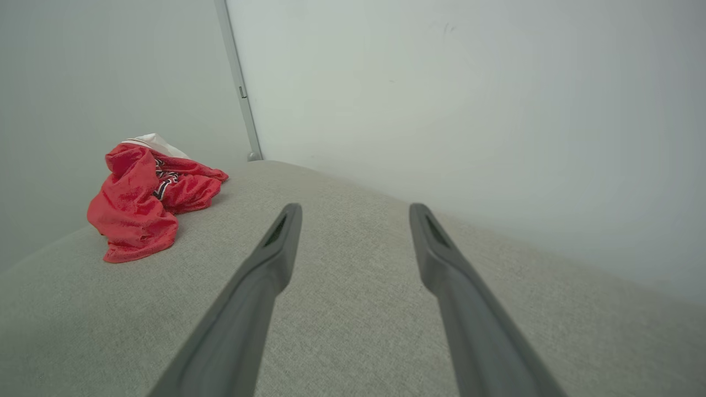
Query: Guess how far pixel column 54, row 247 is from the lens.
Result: 37.5 cm.
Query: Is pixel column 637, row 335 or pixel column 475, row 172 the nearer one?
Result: Pixel column 637, row 335.
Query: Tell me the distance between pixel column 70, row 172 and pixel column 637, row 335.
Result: 100.3 cm.
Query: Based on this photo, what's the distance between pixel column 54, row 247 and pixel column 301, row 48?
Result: 61.4 cm.
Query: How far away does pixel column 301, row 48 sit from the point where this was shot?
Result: 65.8 cm.
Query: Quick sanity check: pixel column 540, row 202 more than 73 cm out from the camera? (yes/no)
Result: No.
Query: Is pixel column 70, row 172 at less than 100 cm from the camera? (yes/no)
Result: Yes.
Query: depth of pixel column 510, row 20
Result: 38.5 cm.
